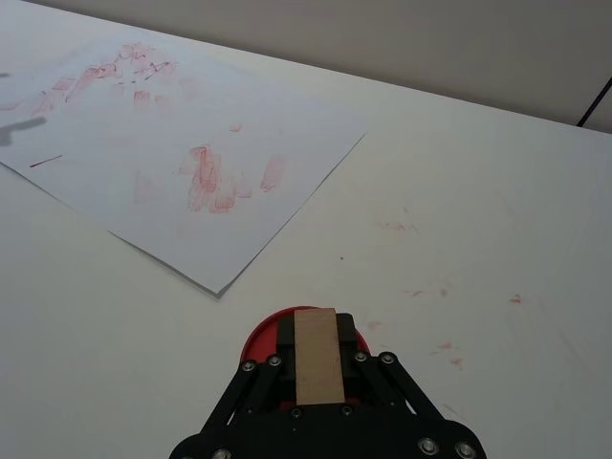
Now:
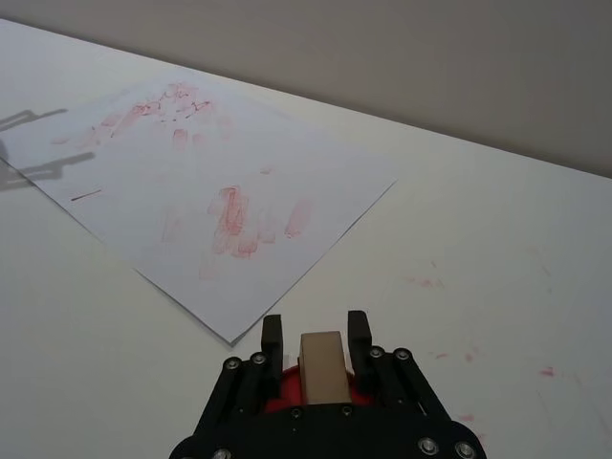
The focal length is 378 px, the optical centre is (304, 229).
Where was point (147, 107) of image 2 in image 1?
[102, 69]
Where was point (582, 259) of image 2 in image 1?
[545, 196]
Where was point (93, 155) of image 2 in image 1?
[45, 120]
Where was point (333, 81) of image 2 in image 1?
[297, 37]
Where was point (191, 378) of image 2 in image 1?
[180, 330]
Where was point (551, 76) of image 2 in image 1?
[510, 21]
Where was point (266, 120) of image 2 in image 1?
[231, 79]
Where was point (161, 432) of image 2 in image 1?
[154, 383]
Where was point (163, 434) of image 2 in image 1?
[156, 385]
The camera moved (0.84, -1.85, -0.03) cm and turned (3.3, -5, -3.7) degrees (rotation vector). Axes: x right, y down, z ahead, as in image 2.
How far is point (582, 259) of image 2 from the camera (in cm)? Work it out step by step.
Match in image 1: (545, 196)
Lens distortion: small
Corrected for the turn = (545, 196) rotated by (-3.3, 5, 3.7) degrees = (595, 234)
Parallax in y = 234 - 259 = -25 px
Pixels from centre = 234 - 229 = 5 px
Depth = (focal length × move down - pixels from centre × move ahead) / parallax = (378 × (-1.85) - 5 × (-0.03)) / (-25) = (-699.3 - (-0.15)) / (-25) = -699.15 / (-25) = 28.0 cm
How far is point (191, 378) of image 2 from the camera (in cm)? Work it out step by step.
Match in image 1: (180, 330)
Lens distortion: small
Corrected for the turn = (180, 330) rotated by (-3.3, 5, 3.7) degrees = (207, 344)
Parallax in y = 344 - 378 = -34 px
Pixels from centre = 344 - 229 = 115 px
Depth = (focal length × move down - pixels from centre × move ahead) / parallax = (378 × (-1.85) - 115 × (-0.03)) / (-34) = (-699.3 - (-3.45)) / (-34) = -695.85 / (-34) = 20.5 cm
